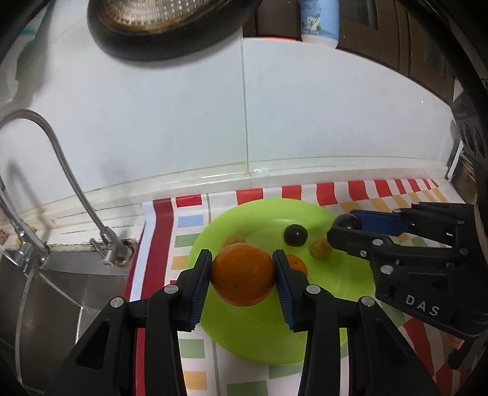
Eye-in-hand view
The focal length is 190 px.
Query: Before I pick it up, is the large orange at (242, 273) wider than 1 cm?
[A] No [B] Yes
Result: B
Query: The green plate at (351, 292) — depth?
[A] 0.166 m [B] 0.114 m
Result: A
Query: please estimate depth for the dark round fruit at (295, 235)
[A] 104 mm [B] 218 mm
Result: B
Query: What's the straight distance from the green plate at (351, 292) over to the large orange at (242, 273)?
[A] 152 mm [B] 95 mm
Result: A
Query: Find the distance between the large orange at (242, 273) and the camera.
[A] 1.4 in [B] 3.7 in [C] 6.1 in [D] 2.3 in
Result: B
